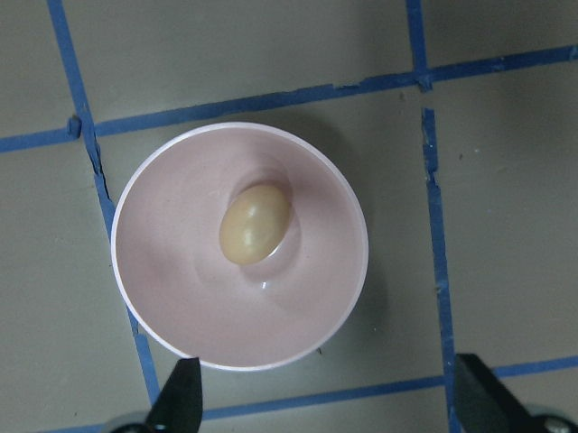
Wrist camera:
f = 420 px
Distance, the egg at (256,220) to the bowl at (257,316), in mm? 71
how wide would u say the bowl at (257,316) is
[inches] 6
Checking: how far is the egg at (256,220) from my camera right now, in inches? 11
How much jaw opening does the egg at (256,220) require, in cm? 4
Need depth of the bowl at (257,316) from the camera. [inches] 12
